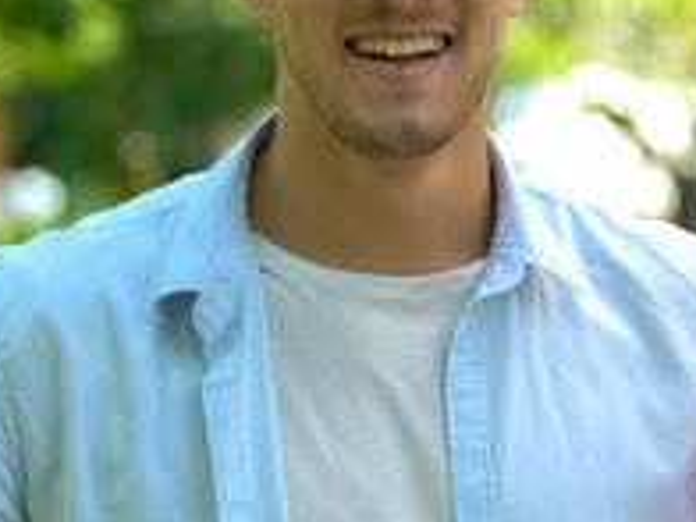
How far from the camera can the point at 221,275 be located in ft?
11.5

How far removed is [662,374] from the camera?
3640 millimetres

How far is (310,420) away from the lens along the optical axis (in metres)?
3.50

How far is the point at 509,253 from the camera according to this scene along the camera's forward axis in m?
3.57

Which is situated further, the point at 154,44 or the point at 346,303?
the point at 154,44

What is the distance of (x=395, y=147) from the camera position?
11.3ft

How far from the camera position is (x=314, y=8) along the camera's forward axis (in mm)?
3472

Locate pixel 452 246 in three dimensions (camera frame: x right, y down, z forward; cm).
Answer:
(11, -2, 358)

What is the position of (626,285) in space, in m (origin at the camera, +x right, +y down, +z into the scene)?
(0.31, 0.03, 3.70)

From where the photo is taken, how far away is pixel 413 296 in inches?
139

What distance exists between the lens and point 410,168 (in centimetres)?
350

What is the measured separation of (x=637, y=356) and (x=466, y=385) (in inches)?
9.6

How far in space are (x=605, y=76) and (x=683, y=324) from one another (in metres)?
34.8

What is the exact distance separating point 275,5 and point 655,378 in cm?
59

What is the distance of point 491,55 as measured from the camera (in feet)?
11.6

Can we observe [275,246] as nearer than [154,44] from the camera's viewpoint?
Yes

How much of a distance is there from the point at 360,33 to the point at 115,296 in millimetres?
387

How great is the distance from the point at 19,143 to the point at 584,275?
6053 centimetres

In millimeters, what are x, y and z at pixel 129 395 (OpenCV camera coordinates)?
(-229, 142, 3496)

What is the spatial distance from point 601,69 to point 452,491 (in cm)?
3489
